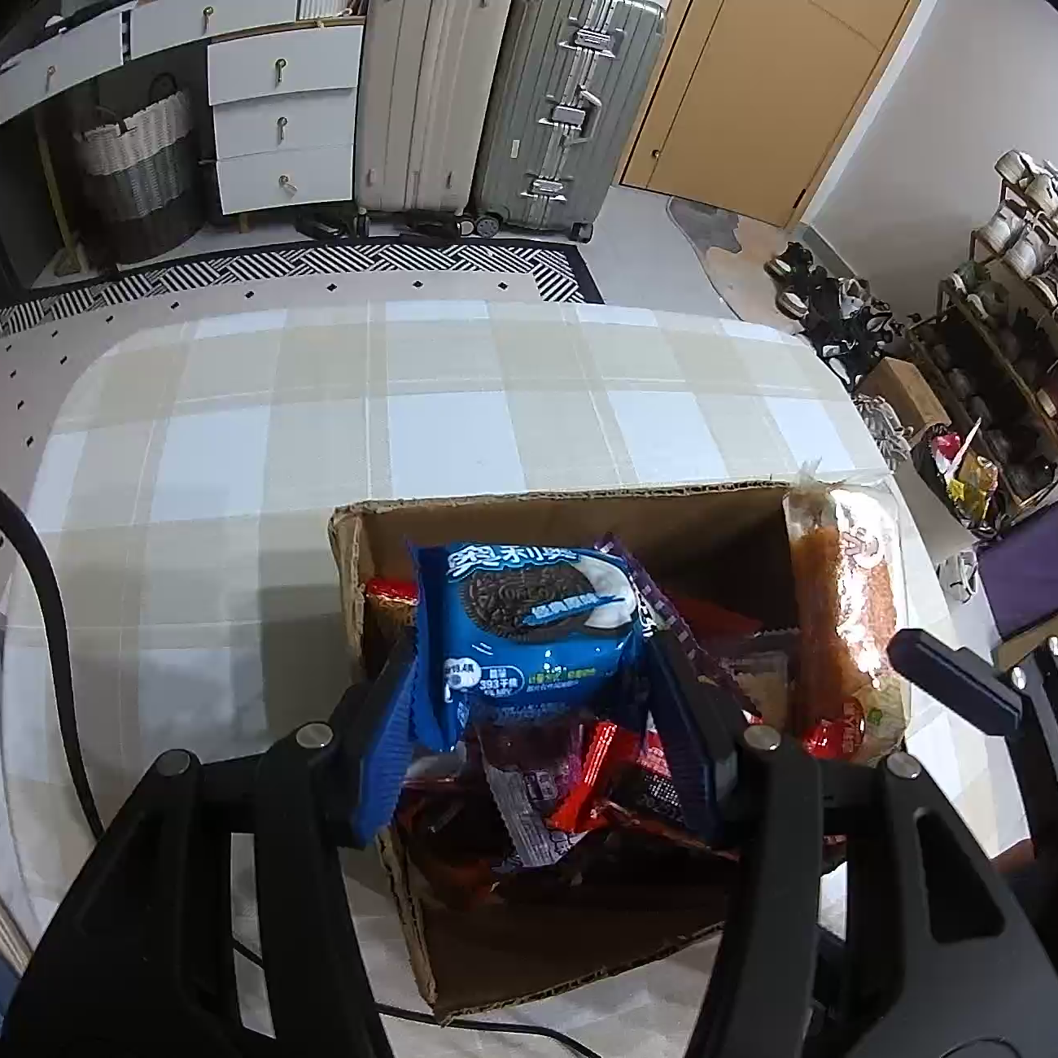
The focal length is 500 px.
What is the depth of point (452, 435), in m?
0.30
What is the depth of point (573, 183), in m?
1.13
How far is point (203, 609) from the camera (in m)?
0.22
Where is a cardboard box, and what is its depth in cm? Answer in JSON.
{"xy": [715, 541], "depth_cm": 22.0}
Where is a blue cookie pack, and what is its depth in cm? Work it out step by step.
Pixel: (525, 633)
Endpoints: (421, 646), (638, 650)
Size in the image = √((638 - 421)² + (650 - 646)²) = 217 px
Real size ≈ 4.9 cm
Distance = focal length × real size / size in the image = 500 × 4.9 / 217 = 11.3 cm
